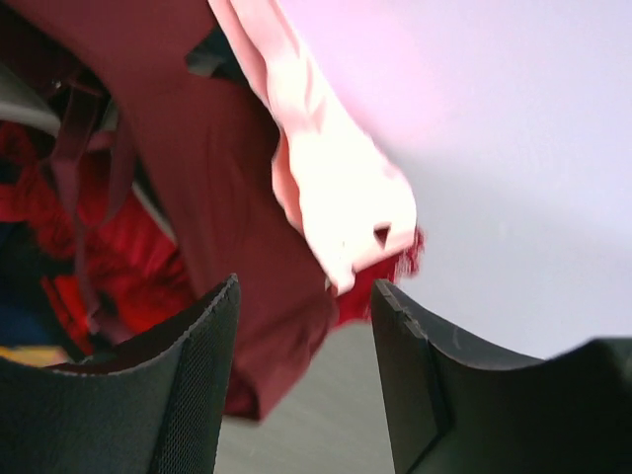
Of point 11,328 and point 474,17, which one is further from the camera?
point 474,17

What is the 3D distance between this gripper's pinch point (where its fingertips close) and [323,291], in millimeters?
95

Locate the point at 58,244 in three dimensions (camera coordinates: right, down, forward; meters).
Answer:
(-0.130, 0.003, 0.193)

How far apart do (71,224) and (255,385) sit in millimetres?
128

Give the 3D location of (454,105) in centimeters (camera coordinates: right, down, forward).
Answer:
(9.7, -9.4, 27.1)

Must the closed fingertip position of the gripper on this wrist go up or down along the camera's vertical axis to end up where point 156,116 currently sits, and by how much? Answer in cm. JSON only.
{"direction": "up", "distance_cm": 7.2}

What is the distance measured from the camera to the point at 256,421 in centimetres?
22.3

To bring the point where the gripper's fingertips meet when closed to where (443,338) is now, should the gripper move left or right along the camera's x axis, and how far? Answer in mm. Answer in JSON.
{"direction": "right", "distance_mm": 32}

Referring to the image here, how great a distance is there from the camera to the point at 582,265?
34.4 cm

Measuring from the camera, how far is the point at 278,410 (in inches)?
16.22

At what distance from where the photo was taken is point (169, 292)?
22.1cm

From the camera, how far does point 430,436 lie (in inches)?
3.02

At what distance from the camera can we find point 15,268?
0.183 m

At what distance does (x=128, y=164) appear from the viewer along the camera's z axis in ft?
0.569

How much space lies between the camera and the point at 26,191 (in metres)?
0.179

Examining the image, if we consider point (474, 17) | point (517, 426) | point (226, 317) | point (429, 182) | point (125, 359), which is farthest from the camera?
point (429, 182)

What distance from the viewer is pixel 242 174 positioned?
0.207 metres

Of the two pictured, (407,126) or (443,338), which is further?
(407,126)

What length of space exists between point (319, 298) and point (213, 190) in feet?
0.309

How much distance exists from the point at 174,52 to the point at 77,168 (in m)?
0.070

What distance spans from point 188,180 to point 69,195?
0.194 ft

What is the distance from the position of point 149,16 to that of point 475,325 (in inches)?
20.38

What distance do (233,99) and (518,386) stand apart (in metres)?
0.193

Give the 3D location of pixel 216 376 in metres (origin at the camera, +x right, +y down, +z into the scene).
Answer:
(-0.028, 0.039, 0.109)

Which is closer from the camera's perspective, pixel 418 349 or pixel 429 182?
pixel 418 349

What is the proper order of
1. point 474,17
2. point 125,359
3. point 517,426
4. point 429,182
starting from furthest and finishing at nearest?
point 429,182, point 474,17, point 125,359, point 517,426

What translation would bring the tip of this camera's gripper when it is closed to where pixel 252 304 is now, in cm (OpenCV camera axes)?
(-3.3, 1.8, 6.7)
